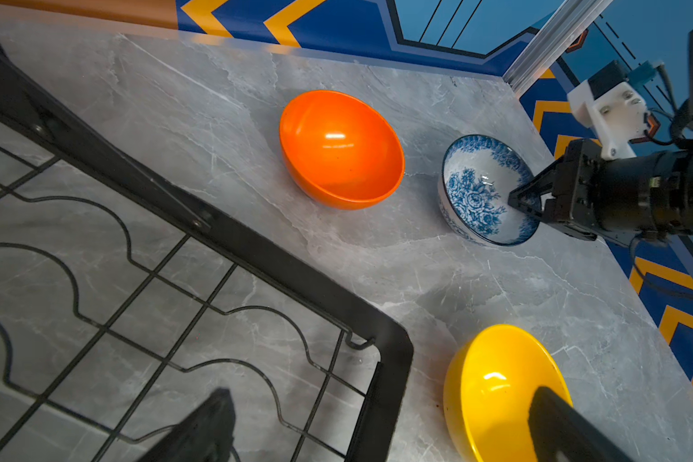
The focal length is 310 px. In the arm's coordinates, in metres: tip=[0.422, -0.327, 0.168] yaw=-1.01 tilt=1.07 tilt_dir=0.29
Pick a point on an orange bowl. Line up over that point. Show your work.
Orange bowl: pixel (341, 148)
Spot straight below the gripper: (286, 421)
Gap right in the picture: about 0.015 m
Gap up in the picture: about 0.215 m
Picture right, in the arm's axes = (cos(yaw), sin(yaw)) = (cos(-1.01), sin(-1.01)) = (0.532, -0.847)
Picture up, in the arm's axes = (-sin(yaw), cos(yaw)) = (0.847, 0.532)
Move = gap right * picture right + gap up * picture up = 0.015 * (0.532, -0.847) + 0.215 * (0.847, 0.532) = (0.190, 0.102) m
Target = tip + move = (0.422, -0.327) + (0.190, 0.102) = (0.612, -0.225) m
Length of the move = sqrt(0.190^2 + 0.102^2) = 0.216 m
Lined up before the move (within 0.02 m)? 0.216 >= 0.02, so no
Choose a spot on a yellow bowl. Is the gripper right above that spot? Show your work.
Yellow bowl: pixel (491, 411)
Spot straight below the gripper: (286, 421)
Gap right in the picture: about 0.168 m
Gap up in the picture: about 0.006 m
Picture right, in the arm's axes = (cos(yaw), sin(yaw)) = (cos(-1.01), sin(-1.01)) = (0.532, -0.847)
Picture up, in the arm's axes = (-sin(yaw), cos(yaw)) = (0.847, 0.532)
Move = gap right * picture right + gap up * picture up = 0.168 * (0.532, -0.847) + 0.006 * (0.847, 0.532) = (0.094, -0.139) m
Target = tip + move = (0.422, -0.327) + (0.094, -0.139) = (0.516, -0.466) m
Length of the move = sqrt(0.094^2 + (-0.139)^2) = 0.168 m
Lined up (within 0.02 m)? 0.168 >= 0.02, so no
